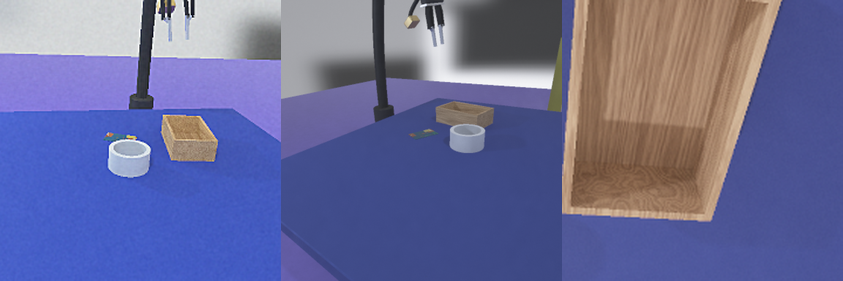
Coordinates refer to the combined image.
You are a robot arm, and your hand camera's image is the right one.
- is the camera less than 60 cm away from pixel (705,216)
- yes
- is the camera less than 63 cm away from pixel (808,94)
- yes
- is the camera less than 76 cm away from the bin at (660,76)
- yes
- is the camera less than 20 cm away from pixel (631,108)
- no
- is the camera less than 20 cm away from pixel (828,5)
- no
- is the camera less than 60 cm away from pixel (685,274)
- yes
